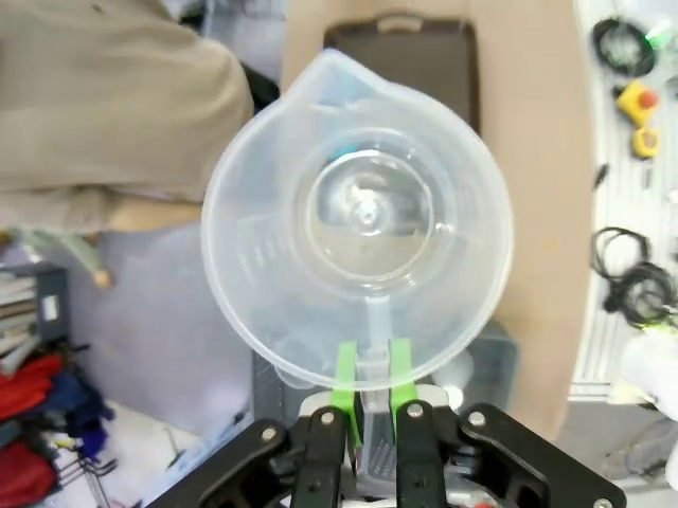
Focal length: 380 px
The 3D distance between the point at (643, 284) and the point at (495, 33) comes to 60.6 centimetres.
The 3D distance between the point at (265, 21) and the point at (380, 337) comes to 195.4 centimetres.
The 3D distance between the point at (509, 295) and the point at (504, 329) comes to 6.8 centimetres.
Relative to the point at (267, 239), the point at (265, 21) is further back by 148.2 centimetres.
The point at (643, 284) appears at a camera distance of 65.5 centimetres.
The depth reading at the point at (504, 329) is 61.2 centimetres.
